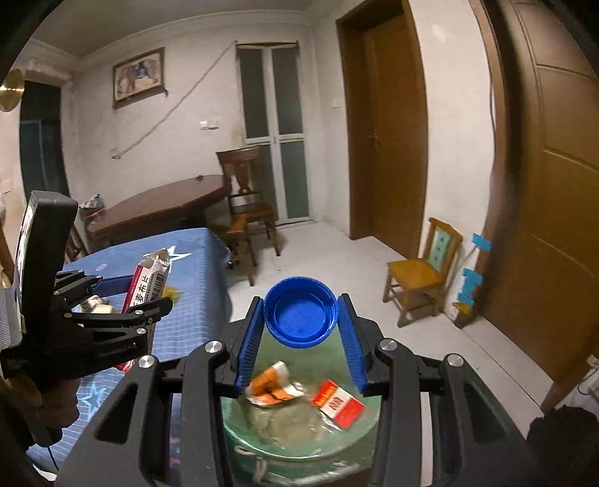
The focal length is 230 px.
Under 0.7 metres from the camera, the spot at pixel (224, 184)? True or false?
False
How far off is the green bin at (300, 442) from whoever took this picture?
0.25 metres
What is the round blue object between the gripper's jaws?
It looks like a blue plastic cap or lid.
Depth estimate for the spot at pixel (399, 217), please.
1.70 metres
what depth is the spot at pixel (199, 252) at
0.55 metres
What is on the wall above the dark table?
A framed picture hangs on the wall above the dark table.
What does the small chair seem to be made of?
The small chair seems to be made mostly of wood.
